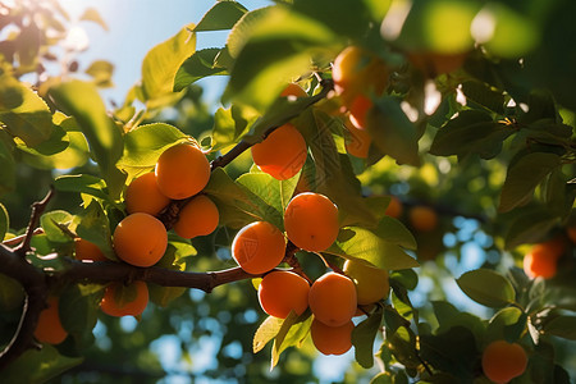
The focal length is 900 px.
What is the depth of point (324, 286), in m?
0.712
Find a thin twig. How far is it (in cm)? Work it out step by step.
Location: (33, 223)
Edge pixels: (19, 255), (50, 186)
Apparent span = √((50 − 19)² + (255 − 186)²) = 76 px
Physical span ≈ 5.2 cm
Distance from the camera = focal length × physical span / apparent span = 900 × 5.2 / 76 = 61.6 cm
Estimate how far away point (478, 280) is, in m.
0.847
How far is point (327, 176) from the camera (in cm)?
63.3
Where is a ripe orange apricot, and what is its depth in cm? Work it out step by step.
Location: (311, 222)
Edge pixels: (301, 193), (321, 250)
Apparent span = √((321 − 301)² + (250 − 193)²) = 60 px
Physical span ≈ 4.5 cm
Distance from the camera = focal length × physical span / apparent span = 900 × 4.5 / 60 = 67.5 cm
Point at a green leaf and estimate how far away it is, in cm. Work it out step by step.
Location: (94, 128)
Edge pixels: (71, 81), (123, 186)
Apparent span = √((123 − 71)² + (186 − 81)²) = 117 px
Physical span ≈ 7.9 cm
Distance from the camera = focal length × physical span / apparent span = 900 × 7.9 / 117 = 60.8 cm
